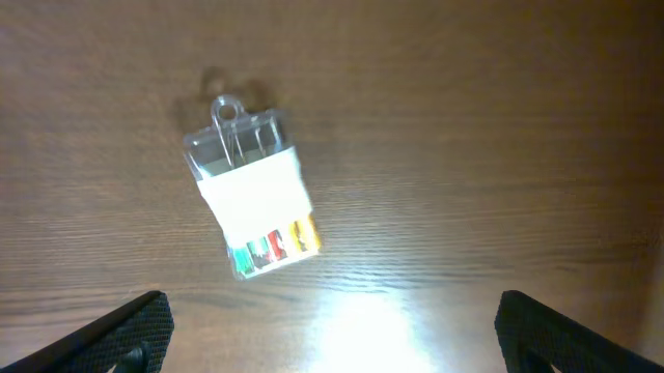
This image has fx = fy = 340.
Operator: How much further from the lens than point 78,196 is point 439,239?
(A) 19.1 centimeters
(B) 10.9 centimeters
(C) 33.5 centimeters
(D) 6.2 centimeters
Robot: D
Operator: What distance separates point 102,221 from the camera?
(A) 13.3 centimeters
(B) 24.9 centimeters
Robot: B
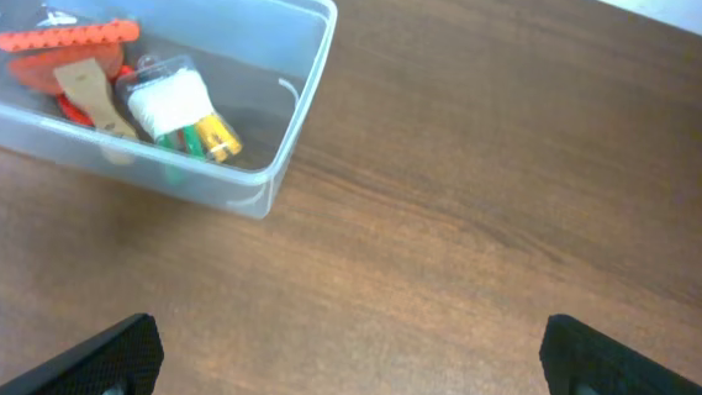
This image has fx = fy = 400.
Operator: How much further from the lens than point 152,326 is point 168,209?
(A) 5.3 centimeters
(B) 24.9 centimeters
(C) 2.4 centimeters
(D) 11.4 centimeters
Robot: B
Operator: What distance separates point 328,286 from the camera?
(A) 65.5 centimeters
(B) 33.5 centimeters
Robot: B
